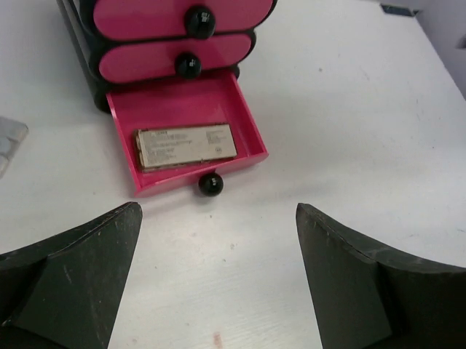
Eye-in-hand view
> gripper pushed 38 centimeters where it points... still short of the small grey palette @ (13, 131)? (Y/N)
N
> gripper pushed 9.3 centimeters where it points... still short of the beige rectangular compact @ (178, 145)? (Y/N)
Y
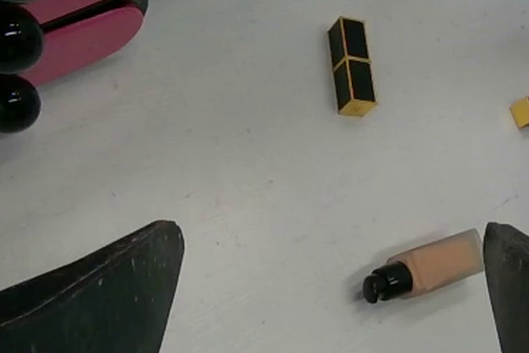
> gripper pushed 5.3 centimeters where it points... still short of the beige bottle @ (427, 267)? (Y/N)
Y
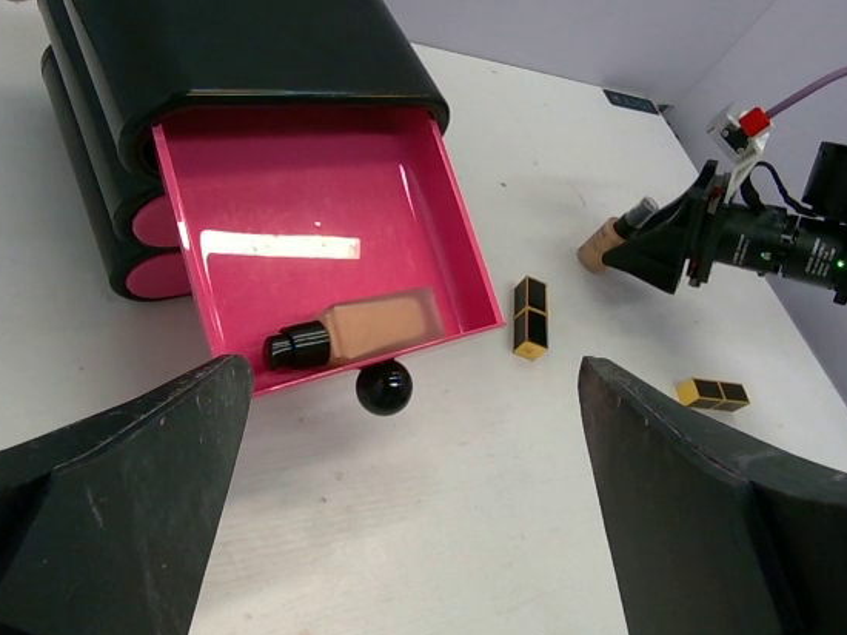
> gripper pushed 20 centimeters where it points... still short of the beige bottle @ (354, 330)? (Y/N)
N
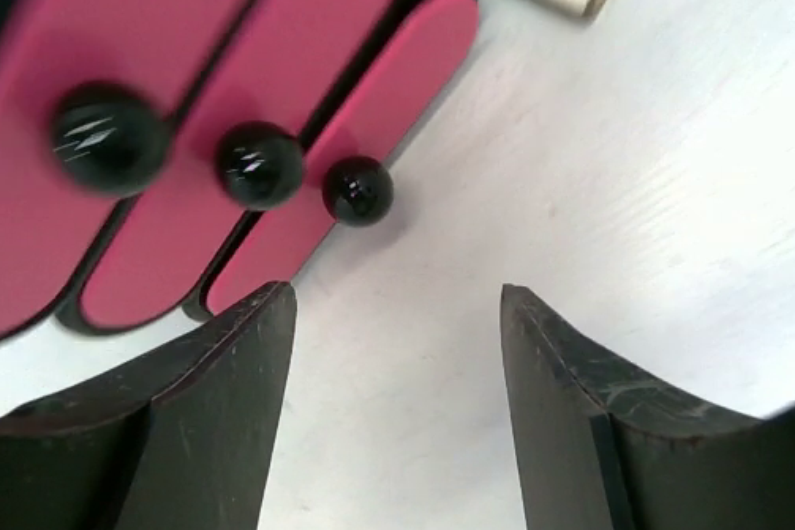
> gripper pushed 20 centimeters where it points... still short of the black round knob @ (356, 184)? (Y/N)
N
